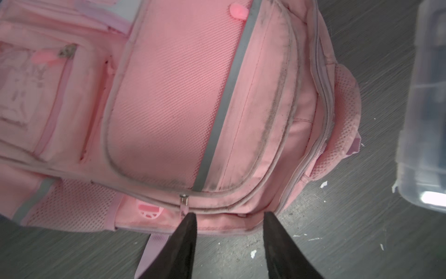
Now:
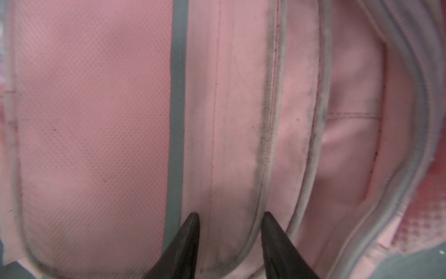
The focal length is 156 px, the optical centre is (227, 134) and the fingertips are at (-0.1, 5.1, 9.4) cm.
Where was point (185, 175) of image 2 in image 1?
[223, 127]
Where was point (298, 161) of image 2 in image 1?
[279, 135]
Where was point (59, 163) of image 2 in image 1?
[147, 97]
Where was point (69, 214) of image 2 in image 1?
[141, 131]
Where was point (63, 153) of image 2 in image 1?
[152, 91]
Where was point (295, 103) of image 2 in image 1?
[282, 107]
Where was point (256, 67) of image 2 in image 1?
[273, 83]
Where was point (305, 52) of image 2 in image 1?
[290, 86]
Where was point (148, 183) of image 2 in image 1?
[198, 126]
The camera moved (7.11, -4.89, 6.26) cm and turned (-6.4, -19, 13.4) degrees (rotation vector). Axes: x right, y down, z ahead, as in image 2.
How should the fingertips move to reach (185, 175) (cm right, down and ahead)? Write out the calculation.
In image 1: (223, 127)
Lens distortion: small
Corrected for the turn = (223, 127) rotated by (6.4, 19, -13.4) degrees = (272, 104)
Parallax in x = 272 - 185 = 87 px
Pixels from centre = 272 - 227 = 45 px
Depth = (focal length * move right - pixels from centre * move ahead) / parallax = (156 * 7.11 - 45 * 6.26) / 87 = (1109.16 - 281.7) / 87 = 827.46 / 87 = 9.5 cm
Right of the camera = (x - centre x) * depth / focal length = (185 - 227) * 9.5 / 156 = -2.6 cm
Down from the camera = (y - centre y) * depth / focal length = (175 - 134) * 9.5 / 156 = 2.5 cm
Offset = (right, down, depth) - fingertips = (-2.6, 2.5, 9.5) - (-0.1, 5.1, 9.4) = (-2.5, -2.6, 0.1) cm
Between the fingers? no
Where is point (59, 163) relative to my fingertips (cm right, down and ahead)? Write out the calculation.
In image 1: (147, 97)
Lens distortion: small
Corrected for the turn = (147, 97) rotated by (6.4, 19, -13.4) degrees = (196, 96)
Parallax in x = 196 - 59 = 137 px
Pixels from centre = 196 - 227 = -31 px
Depth = (focal length * move right - pixels from centre * move ahead) / parallax = (156 * 7.11 - (-31) * 6.26) / 137 = (1109.16 - (-194.06)) / 137 = 1303.22 / 137 = 9.5 cm
Right of the camera = (x - centre x) * depth / focal length = (59 - 227) * 9.5 / 156 = -10.2 cm
Down from the camera = (y - centre y) * depth / focal length = (163 - 134) * 9.5 / 156 = 1.8 cm
Offset = (right, down, depth) - fingertips = (-10.2, 1.8, 9.5) - (-0.1, 5.1, 9.4) = (-10.1, -3.3, 0.1) cm
Between the fingers? no
